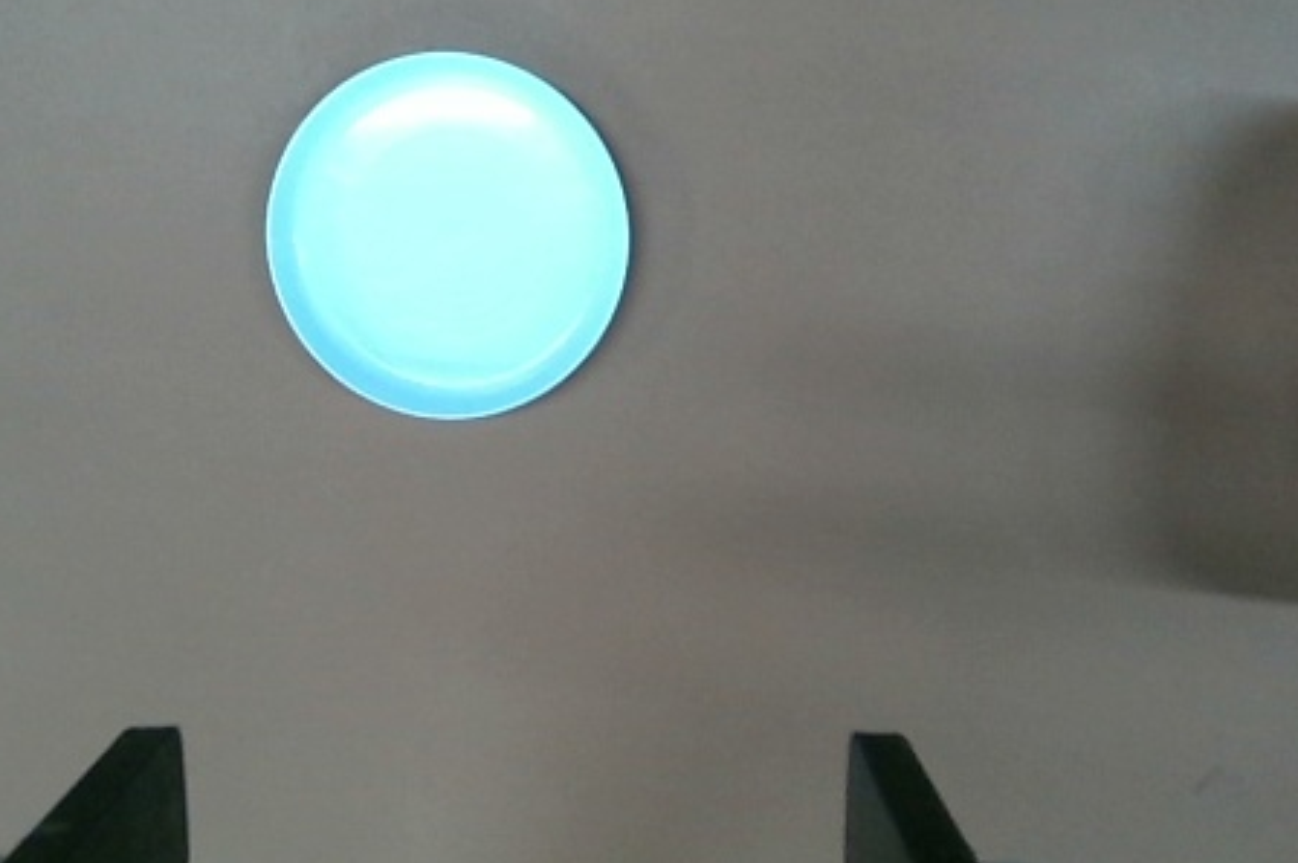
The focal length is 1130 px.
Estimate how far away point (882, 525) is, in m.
0.601
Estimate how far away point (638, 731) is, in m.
0.628
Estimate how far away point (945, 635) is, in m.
0.609
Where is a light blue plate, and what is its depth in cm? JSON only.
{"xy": [444, 201], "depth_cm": 57.8}
